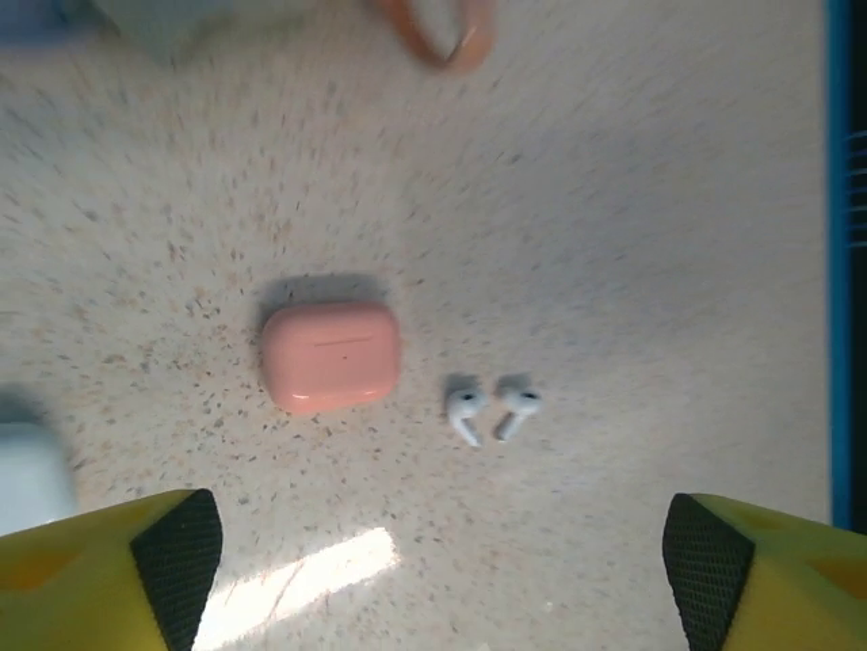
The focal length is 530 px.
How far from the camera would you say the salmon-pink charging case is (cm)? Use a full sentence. The estimated depth of the salmon-pink charging case from the camera is 21.5 centimetres.
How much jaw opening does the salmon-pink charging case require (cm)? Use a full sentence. The true width of the salmon-pink charging case is 5.7 centimetres.
